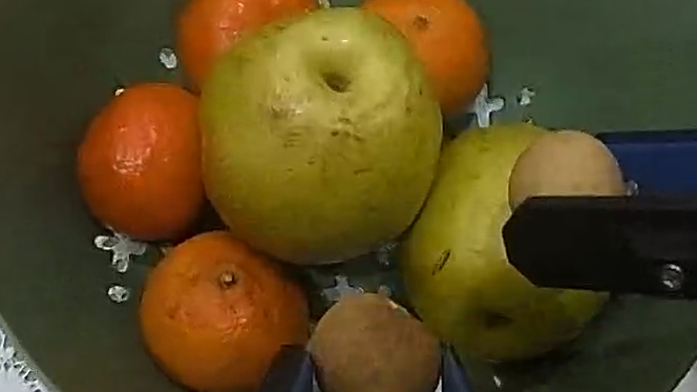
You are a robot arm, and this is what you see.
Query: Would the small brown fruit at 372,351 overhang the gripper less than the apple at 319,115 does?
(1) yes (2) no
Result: (1) yes
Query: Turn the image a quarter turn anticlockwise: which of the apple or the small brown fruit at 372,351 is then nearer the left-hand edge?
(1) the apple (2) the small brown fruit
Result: (1) the apple
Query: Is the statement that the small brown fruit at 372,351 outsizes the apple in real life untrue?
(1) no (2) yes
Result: (2) yes
